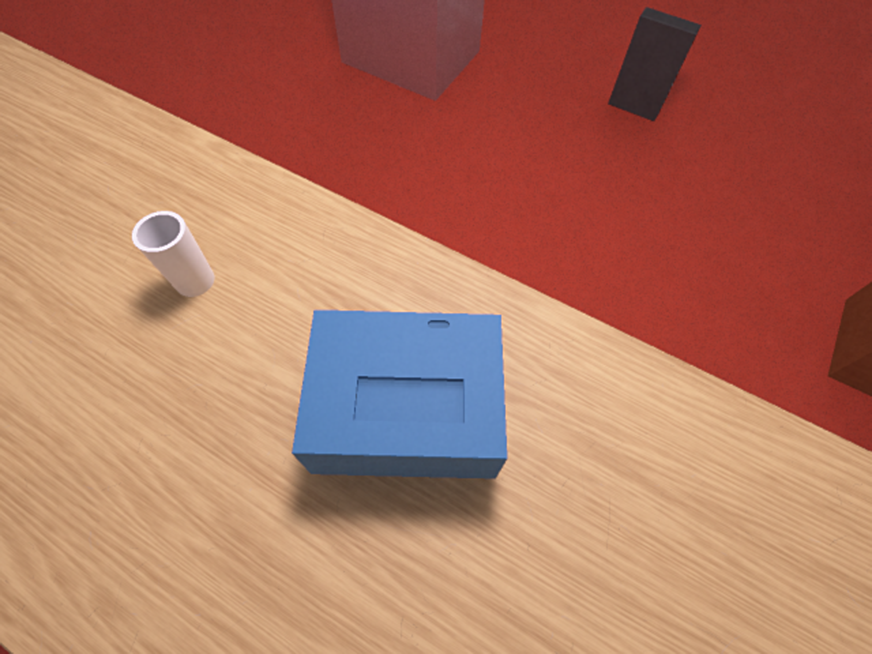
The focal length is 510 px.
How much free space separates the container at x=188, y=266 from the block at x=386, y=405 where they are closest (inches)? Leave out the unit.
5.7
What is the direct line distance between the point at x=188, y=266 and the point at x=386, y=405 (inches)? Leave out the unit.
9.8
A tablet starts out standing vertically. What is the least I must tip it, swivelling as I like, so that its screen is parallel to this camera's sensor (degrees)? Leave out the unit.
62
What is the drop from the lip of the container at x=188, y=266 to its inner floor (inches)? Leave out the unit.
3.2
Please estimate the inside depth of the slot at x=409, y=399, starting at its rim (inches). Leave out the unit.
0.2
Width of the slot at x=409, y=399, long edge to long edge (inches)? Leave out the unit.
1.5
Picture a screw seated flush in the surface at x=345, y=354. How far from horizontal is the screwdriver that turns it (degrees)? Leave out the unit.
90
